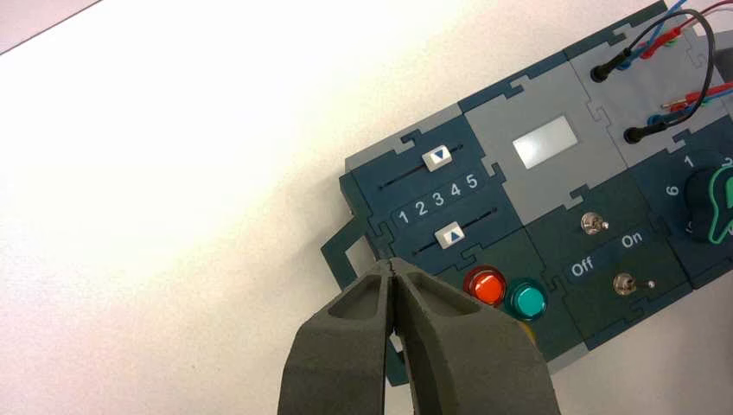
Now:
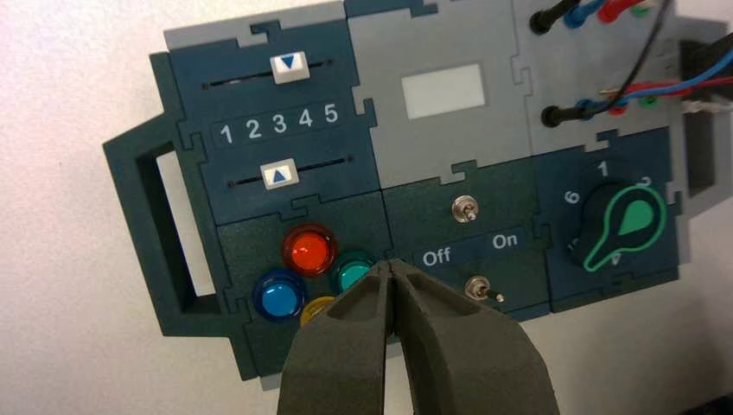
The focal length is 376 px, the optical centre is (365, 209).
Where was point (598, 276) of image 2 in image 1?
[723, 247]
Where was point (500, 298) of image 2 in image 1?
[651, 285]
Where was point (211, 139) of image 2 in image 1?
[393, 224]
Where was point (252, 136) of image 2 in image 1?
[422, 213]
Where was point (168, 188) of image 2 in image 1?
hidden
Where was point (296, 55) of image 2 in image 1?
[443, 148]
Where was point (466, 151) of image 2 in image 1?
[576, 179]
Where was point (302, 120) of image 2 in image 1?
[453, 192]
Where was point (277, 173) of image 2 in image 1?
[453, 234]
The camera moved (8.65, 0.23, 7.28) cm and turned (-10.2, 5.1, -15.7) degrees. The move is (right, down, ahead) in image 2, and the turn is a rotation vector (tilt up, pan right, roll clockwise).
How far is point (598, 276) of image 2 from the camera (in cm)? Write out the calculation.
In image 1: (723, 247)
Lens distortion: small
Without the rotation = (723, 247) rotated by (10.2, -5.1, 15.7) degrees = (645, 263)
Parallax in x = 645 - 598 = 47 px
Pixels from centre = 645 - 365 = 280 px
Depth = (focal length * move right - pixels from centre * move ahead) / parallax = (376 * 8.65 - 280 * 7.28) / 47 = (3252.4 - 2038.4) / 47 = 1214 / 47 = 25.8 cm
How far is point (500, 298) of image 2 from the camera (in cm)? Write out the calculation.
In image 1: (651, 285)
Lens distortion: small
Without the rotation = (651, 285) rotated by (10.2, -5.1, 15.7) degrees = (574, 279)
Parallax in x = 574 - 500 = 74 px
Pixels from centre = 574 - 365 = 209 px
Depth = (focal length * move right - pixels from centre * move ahead) / parallax = (376 * 8.65 - 209 * 7.28) / 74 = (3252.4 - 1521.52) / 74 = 1730.88 / 74 = 23.4 cm
